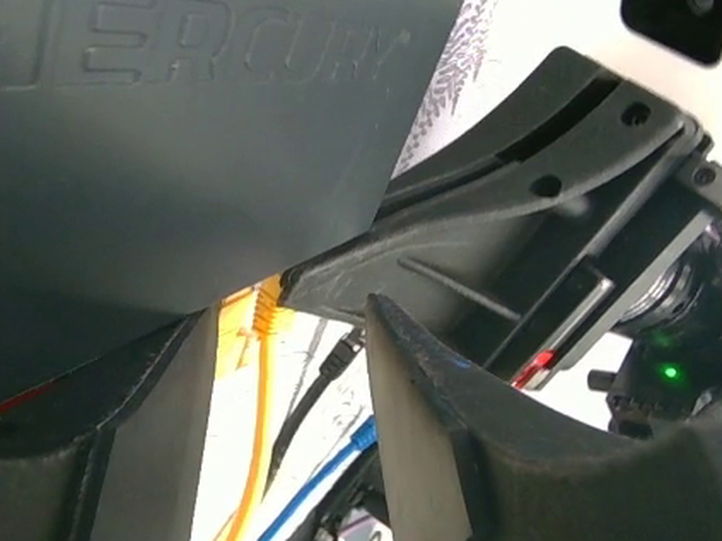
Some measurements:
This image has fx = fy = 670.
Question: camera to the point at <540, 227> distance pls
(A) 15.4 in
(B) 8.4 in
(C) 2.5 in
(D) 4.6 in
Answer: (B)

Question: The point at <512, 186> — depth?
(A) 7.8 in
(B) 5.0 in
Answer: (A)

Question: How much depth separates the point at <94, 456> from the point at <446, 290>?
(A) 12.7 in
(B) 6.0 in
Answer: (B)

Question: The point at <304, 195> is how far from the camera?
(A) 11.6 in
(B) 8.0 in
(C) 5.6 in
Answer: (C)

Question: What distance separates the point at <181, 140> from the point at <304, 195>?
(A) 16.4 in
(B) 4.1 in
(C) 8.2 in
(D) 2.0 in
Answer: (D)

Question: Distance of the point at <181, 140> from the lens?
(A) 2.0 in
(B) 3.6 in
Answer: (B)

